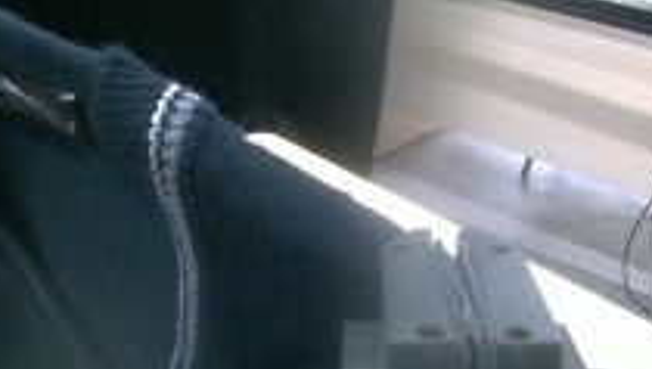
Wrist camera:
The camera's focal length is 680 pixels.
Relative to the camera, the spot at <513, 209> sits at a depth of 194cm.
The camera's distance to the spot at <423, 66> is greater than its distance to the spot at <613, 156> by 29cm.
Looking at the spot at <547, 203> and the spot at <290, 26>, the camera sits closer to the spot at <290, 26>.
The camera sees the spot at <203, 48> at a depth of 163cm.
Measured point to point, the spot at <613, 156> and the spot at <290, 26> are 81cm apart.
Relative to the camera, the spot at <277, 122> sits at a depth of 176cm.
